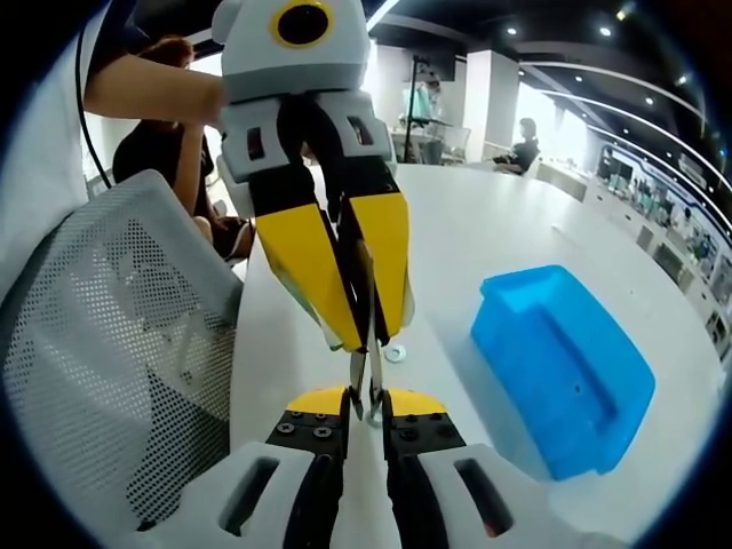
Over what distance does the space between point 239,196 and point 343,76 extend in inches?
3.39

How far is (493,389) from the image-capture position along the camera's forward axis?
0.15 m

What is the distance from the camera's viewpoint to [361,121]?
9.7cm

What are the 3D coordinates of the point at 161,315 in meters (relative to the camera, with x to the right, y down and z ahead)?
(-0.165, 0.028, 0.140)

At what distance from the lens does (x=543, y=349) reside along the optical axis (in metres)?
0.17

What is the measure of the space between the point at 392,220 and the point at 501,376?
14.9 centimetres

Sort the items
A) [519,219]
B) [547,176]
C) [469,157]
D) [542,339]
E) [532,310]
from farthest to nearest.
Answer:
[469,157] > [547,176] > [519,219] > [532,310] > [542,339]

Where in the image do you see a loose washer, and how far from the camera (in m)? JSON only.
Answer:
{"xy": [395, 351], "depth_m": 0.177}

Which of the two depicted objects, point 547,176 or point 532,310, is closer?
point 532,310

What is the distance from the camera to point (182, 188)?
461 mm

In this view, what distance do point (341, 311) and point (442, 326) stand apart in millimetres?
148

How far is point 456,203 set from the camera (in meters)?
0.44

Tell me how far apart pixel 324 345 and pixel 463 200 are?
0.42m

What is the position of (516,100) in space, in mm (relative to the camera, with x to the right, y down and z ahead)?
(2618, -3179, 2761)

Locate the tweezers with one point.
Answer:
(373, 357)

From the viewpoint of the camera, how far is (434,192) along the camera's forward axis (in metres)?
0.48

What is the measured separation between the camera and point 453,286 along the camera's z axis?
240 mm

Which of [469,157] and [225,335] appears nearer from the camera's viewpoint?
[225,335]

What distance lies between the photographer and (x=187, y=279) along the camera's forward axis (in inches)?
7.00
